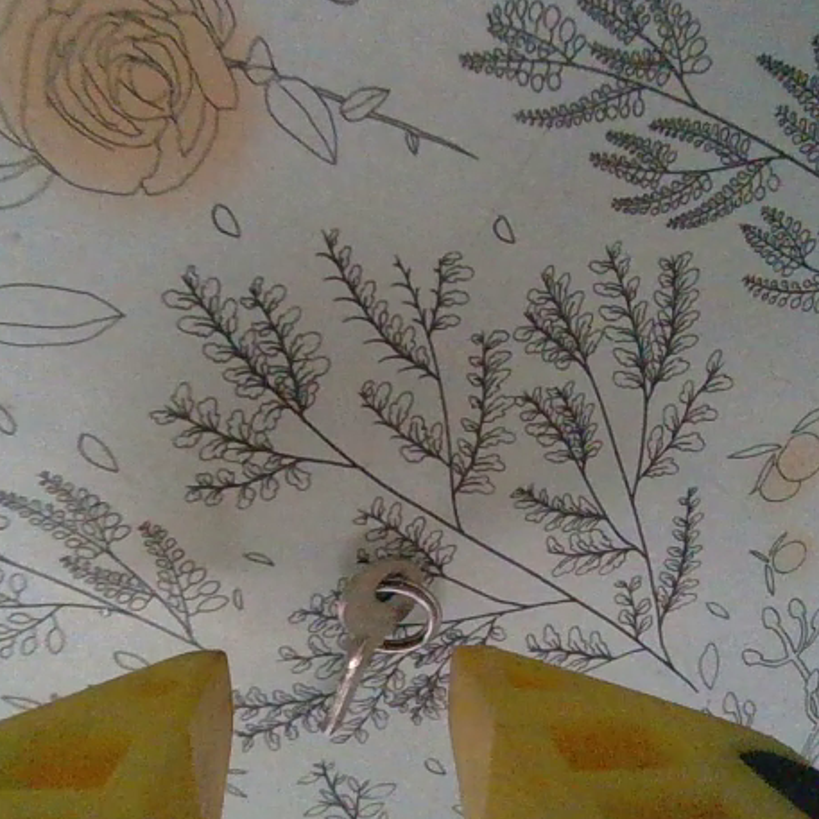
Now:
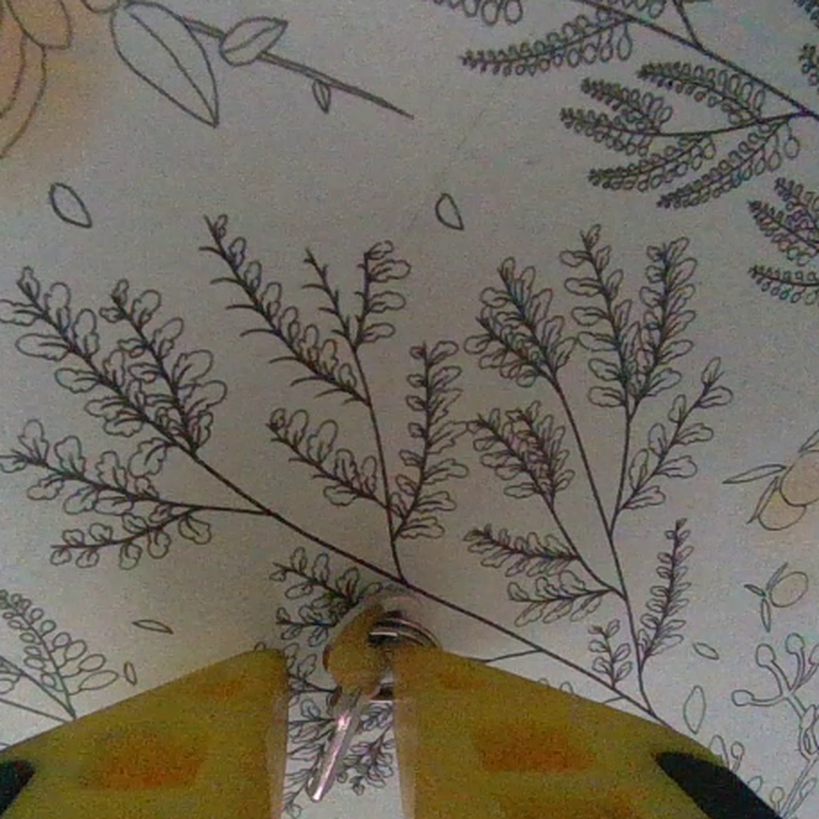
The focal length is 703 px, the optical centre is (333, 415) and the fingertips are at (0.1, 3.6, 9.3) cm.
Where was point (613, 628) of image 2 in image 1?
[636, 583]
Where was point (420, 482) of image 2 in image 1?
[476, 446]
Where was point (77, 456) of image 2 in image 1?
[214, 413]
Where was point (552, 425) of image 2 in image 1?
[584, 402]
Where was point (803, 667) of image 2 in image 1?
[806, 631]
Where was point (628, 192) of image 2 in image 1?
[643, 216]
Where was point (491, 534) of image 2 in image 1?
[533, 493]
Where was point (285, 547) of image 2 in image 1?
[368, 496]
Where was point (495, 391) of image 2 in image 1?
[538, 372]
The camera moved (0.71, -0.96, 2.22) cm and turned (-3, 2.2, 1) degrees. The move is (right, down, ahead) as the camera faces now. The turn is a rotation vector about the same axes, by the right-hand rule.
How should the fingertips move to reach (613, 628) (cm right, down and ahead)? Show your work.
In image 1: (636, 583)
Lens distortion: small
Without the rotation = (636, 583) rotated by (3, -2.2, -1) degrees = (604, 537)
Parallax in y = 537 - 628 = -91 px
Pixels from centre = 537 - 415 = 122 px
Depth = (focal length × move down - pixels from centre × move ahead) / parallax = (703 × (-0.96) - 122 × 2.22) / (-91) = (-674.88 - 270.84) / (-91) = -945.72 / (-91) = 10.4 cm
Right of the camera = (x - centre x) × depth / focal length = (613 - 333) × 10.4 / 703 = 4.1 cm
Down from the camera = (y - centre y) × depth / focal length = (628 - 415) × 10.4 / 703 = 3.2 cm
From the fingertips = (right, down, depth) - fingertips = (4.1, 3.2, 10.4) - (0.1, 3.6, 9.3) = (4.0, -0.4, 1.1) cm
Between the fingers? maybe
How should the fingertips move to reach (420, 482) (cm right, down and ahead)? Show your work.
In image 1: (476, 446)
Lens distortion: small
Without the rotation = (476, 446) rotated by (3, -2.2, -1) degrees = (448, 407)
Parallax in y = 407 - 482 = -75 px
Pixels from centre = 407 - 415 = -8 px
Depth = (focal length × move down - pixels from centre × move ahead) / parallax = (703 × (-0.96) - (-8) × 2.22) / (-75) = (-674.88 - (-17.76)) / (-75) = -657.12 / (-75) = 8.8 cm
Right of the camera = (x - centre x) × depth / focal length = (420 - 333) × 8.8 / 703 = 1.1 cm
Down from the camera = (y - centre y) × depth / focal length = (482 - 415) × 8.8 / 703 = 0.8 cm
From the fingertips = (right, down, depth) - fingertips = (1.1, 0.8, 8.8) - (0.1, 3.6, 9.3) = (1.0, -2.8, -0.5) cm
Between the fingers? no
